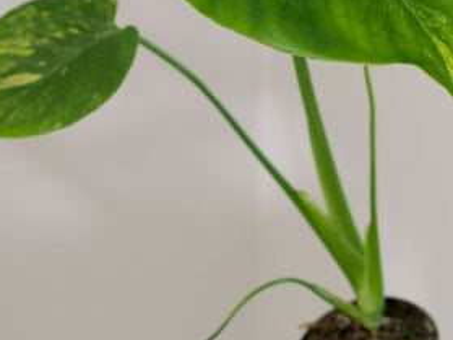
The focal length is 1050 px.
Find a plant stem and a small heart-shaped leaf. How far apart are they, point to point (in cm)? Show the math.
Plant stem: at (371, 244), depth ≈ 43.7 cm
Small heart-shaped leaf: at (41, 67), depth ≈ 38.2 cm
Offset across the image ≈ 14.6 cm
Depth offset = 43.7 − 38.2 = 5.5 cm
Total distance = √(offset across the image² + depth offset²) = √(14.6² + 5.5²) = 15.6 cm
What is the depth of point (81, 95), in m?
0.376
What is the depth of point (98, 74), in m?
0.382
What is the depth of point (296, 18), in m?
0.305
